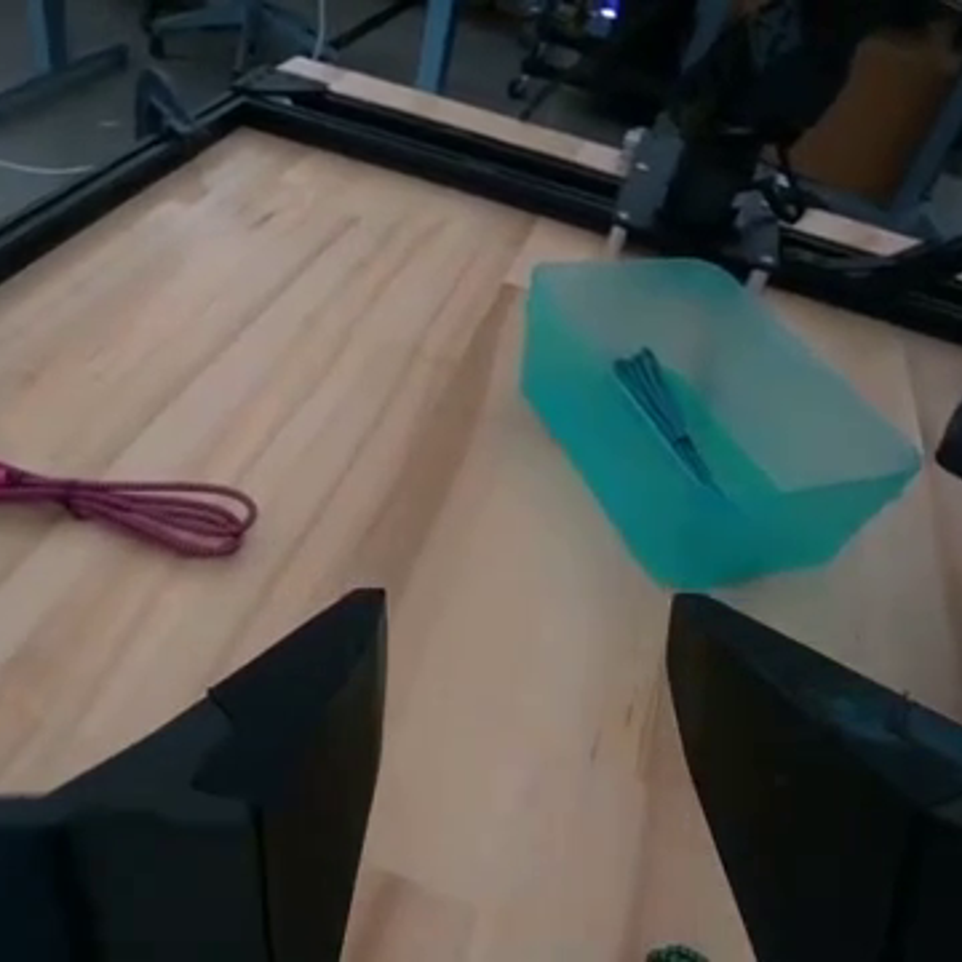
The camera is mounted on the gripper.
The length of the teal tray is what? Measure in inches. Just the number.
8.1
How far from the teal tray at (730, 511) is the black frame rail at (901, 289)? Measure in inches. Just the number.
15.1
